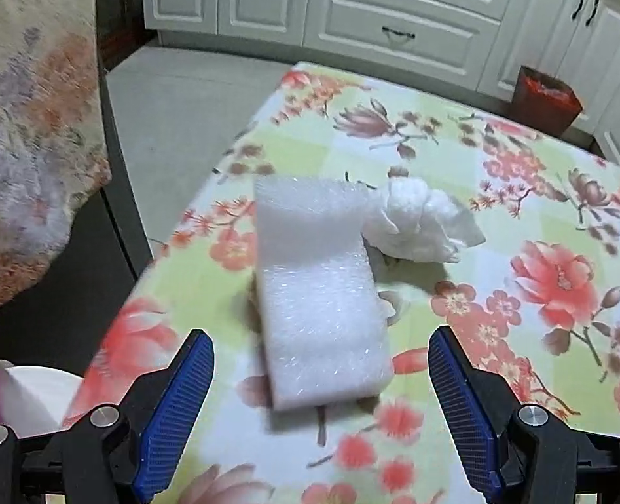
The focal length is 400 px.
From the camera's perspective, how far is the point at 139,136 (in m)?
1.244

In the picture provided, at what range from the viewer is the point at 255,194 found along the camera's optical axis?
0.170 meters

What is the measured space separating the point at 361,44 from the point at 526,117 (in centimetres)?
69.9

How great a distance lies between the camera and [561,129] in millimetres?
1256

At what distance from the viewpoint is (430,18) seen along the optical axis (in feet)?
4.215

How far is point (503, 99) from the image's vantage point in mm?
1443

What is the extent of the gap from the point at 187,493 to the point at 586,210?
1.163 feet

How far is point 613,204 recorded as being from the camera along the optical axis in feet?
0.987

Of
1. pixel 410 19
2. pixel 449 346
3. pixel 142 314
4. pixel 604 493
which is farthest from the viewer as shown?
pixel 410 19

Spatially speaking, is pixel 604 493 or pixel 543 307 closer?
pixel 604 493

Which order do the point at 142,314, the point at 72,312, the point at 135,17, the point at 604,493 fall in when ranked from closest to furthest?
the point at 604,493, the point at 142,314, the point at 72,312, the point at 135,17

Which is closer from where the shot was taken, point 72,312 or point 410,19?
point 72,312

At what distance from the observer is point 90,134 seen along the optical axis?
0.458 meters

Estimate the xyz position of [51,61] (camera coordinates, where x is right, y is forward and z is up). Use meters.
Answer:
(-0.290, 0.344, 0.207)

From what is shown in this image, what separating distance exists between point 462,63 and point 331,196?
1522 mm

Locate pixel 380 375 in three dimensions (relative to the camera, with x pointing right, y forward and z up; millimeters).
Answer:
(30, 168, -54)

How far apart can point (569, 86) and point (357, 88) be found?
4.827 feet

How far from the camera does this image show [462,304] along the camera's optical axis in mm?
222

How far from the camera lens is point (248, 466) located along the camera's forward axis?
0.159m

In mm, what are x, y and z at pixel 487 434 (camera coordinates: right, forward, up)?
(37, 72, -39)

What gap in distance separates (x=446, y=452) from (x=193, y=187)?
1.063 metres

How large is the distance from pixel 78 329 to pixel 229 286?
52.1 cm

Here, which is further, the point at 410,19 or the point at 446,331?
the point at 410,19
